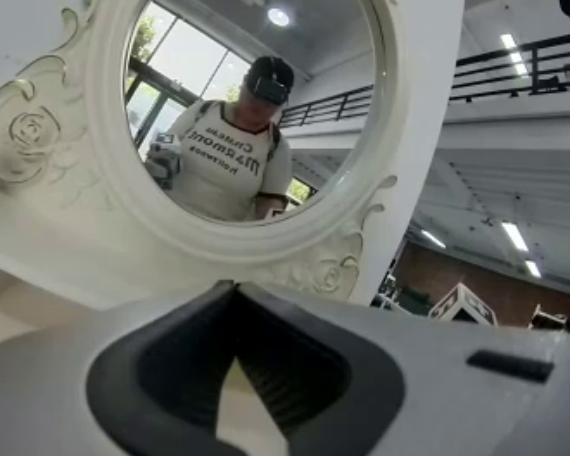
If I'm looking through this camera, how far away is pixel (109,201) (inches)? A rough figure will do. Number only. 11
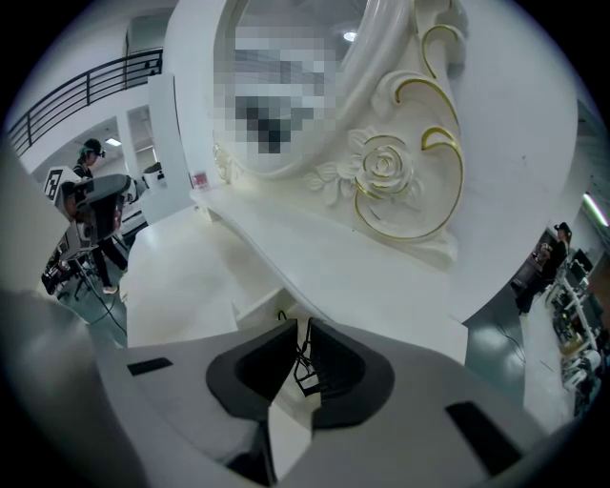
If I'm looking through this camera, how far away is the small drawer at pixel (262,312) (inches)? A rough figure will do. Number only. 6
